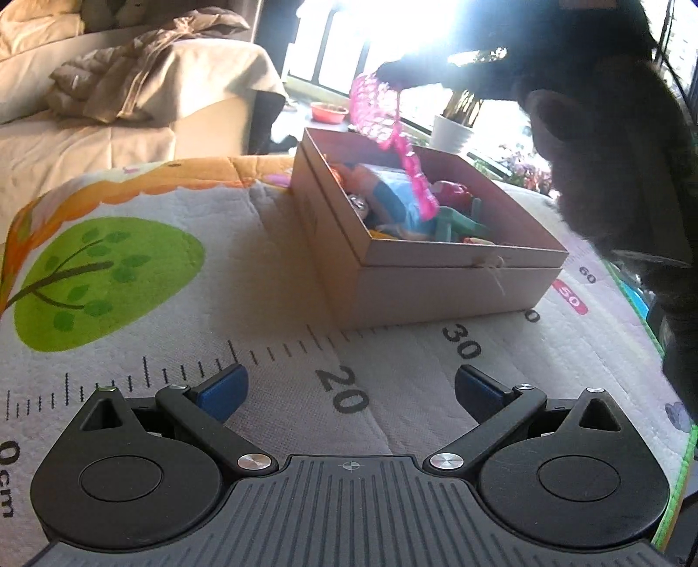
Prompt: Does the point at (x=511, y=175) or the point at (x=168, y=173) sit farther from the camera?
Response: point at (x=511, y=175)

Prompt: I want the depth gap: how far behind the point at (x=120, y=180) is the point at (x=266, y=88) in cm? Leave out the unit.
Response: 43.1

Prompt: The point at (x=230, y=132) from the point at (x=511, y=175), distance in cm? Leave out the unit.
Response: 153.4

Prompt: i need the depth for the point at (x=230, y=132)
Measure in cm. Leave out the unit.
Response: 76.6

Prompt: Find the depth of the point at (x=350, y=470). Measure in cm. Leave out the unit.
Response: 5.7

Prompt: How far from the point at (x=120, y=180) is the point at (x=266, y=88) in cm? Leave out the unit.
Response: 58.5

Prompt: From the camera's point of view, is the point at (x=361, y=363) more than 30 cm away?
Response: no

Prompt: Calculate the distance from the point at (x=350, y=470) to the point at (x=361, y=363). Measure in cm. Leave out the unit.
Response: 13.4

